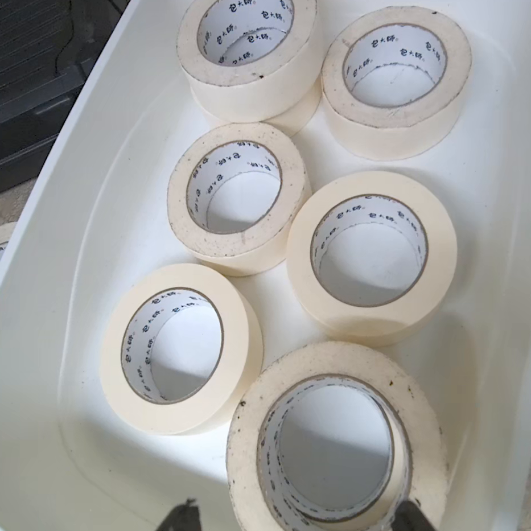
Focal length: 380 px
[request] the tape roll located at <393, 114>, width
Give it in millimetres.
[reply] 110 millimetres.
